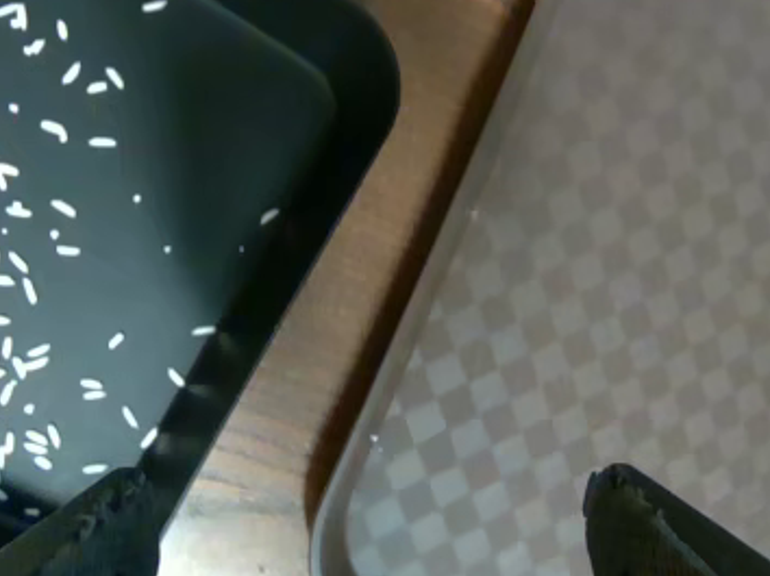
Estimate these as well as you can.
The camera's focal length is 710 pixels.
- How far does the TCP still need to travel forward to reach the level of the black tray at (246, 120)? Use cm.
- 14.6 centimetres
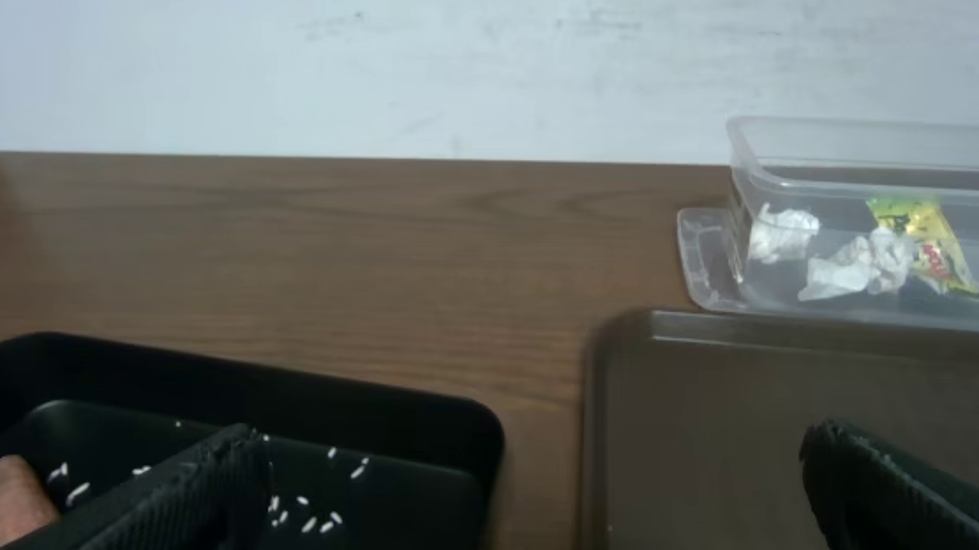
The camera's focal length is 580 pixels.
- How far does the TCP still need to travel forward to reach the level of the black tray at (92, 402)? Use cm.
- 16.7 centimetres
